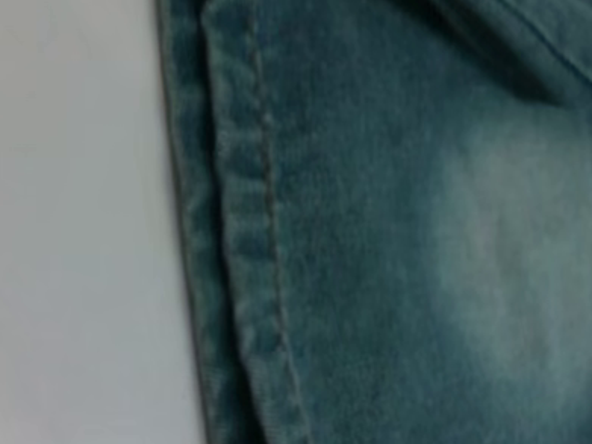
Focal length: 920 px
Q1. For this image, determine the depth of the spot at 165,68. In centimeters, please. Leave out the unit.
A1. 19

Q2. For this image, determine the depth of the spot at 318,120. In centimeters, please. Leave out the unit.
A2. 23

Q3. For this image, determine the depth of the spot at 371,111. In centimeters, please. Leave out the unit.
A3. 25

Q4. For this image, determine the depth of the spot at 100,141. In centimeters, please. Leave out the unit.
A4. 18

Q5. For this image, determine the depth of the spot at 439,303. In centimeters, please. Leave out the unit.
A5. 26

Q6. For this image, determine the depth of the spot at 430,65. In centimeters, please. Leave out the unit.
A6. 28

